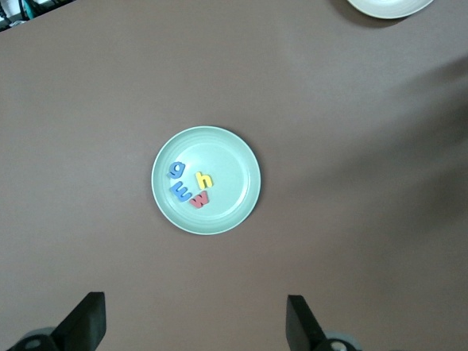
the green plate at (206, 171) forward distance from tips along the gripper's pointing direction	0.425 m
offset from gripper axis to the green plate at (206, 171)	left: 0.009 m; up: 0.068 m
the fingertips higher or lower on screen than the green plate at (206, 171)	lower
